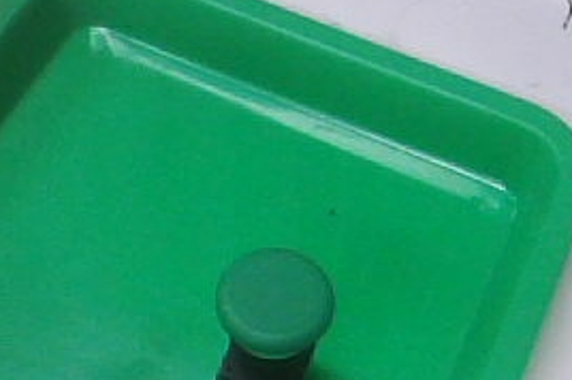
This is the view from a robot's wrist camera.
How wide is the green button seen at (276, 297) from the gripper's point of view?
Approx. 3.7 centimeters.
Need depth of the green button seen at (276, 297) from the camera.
Approx. 33.1 centimeters.
